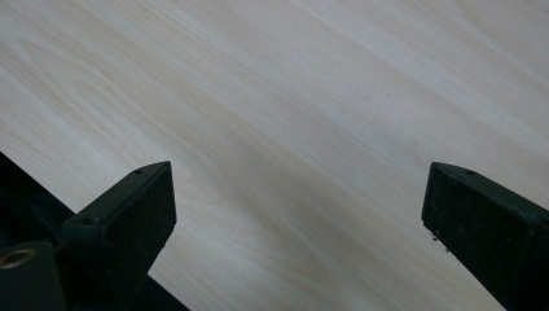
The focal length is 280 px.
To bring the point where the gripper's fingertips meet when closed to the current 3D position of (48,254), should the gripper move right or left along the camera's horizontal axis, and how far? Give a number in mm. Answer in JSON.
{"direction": "left", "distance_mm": 54}

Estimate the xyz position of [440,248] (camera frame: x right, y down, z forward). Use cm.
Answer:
(9.4, 5.2, 15.7)

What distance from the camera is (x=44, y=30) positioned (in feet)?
0.63

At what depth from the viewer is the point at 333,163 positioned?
167mm

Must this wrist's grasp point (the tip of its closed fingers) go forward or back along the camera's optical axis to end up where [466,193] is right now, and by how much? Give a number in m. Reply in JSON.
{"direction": "back", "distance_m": 0.035}

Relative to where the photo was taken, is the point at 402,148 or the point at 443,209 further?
the point at 402,148

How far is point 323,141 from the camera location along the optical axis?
170 mm

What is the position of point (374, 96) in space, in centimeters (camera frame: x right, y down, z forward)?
(6.2, -3.6, 17.1)

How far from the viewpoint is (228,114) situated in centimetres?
17.5

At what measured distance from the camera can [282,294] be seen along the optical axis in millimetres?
159

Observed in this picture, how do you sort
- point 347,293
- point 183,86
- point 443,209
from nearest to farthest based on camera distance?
point 443,209 → point 347,293 → point 183,86

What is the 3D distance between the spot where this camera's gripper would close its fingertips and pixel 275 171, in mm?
57

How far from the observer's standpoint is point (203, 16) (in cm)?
18.6

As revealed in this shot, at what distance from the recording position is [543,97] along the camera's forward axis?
0.17m

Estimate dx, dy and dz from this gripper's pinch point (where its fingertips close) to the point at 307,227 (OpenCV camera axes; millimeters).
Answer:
(11, 35, 51)

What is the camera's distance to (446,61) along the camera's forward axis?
172mm

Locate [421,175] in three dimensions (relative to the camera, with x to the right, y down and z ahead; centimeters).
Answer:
(8.6, 1.2, 16.4)

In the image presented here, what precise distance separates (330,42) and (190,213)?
137mm

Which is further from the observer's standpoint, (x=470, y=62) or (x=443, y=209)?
(x=470, y=62)

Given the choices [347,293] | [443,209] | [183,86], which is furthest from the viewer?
[183,86]

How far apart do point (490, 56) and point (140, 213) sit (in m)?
0.21

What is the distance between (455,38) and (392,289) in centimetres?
15.6

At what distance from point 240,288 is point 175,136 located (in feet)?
0.32

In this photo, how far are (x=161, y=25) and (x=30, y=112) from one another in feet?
0.34

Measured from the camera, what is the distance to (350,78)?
0.17 meters

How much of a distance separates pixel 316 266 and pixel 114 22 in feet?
0.67
